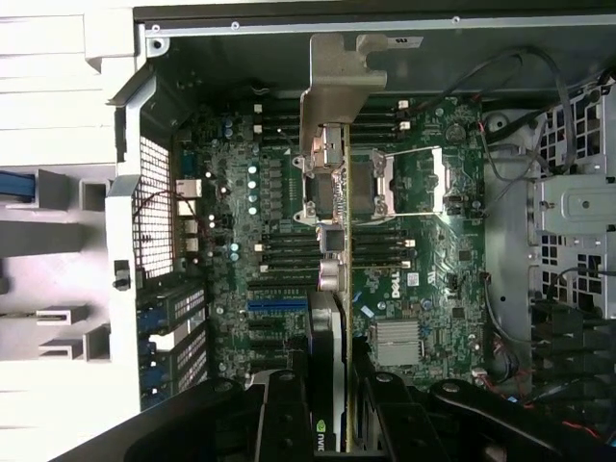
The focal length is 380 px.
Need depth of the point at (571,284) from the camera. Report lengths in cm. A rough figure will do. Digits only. 35
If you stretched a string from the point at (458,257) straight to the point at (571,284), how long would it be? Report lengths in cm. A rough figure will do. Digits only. 10
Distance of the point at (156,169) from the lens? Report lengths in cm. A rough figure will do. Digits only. 32
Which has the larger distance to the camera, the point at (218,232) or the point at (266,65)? point at (218,232)
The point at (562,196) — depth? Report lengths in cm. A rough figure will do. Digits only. 30
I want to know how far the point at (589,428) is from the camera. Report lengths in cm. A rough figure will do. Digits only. 32
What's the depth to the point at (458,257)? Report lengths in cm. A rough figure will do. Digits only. 39
